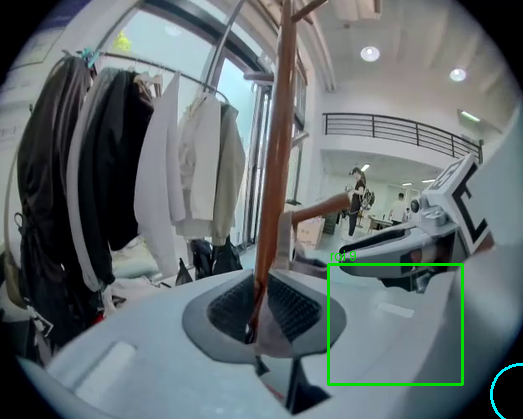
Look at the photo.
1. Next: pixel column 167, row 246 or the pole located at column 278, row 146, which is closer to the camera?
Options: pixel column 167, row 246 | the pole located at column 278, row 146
the pole located at column 278, row 146
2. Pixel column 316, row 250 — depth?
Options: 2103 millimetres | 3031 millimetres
2103 millimetres
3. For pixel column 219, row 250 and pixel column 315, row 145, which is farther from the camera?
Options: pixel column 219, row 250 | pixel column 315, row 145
pixel column 315, row 145
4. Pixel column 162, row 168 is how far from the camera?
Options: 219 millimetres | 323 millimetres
323 millimetres
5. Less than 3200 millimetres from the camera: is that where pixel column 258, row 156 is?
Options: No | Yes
Yes
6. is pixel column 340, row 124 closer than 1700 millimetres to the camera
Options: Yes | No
No
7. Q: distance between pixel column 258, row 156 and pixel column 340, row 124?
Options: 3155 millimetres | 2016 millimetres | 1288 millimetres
3155 millimetres
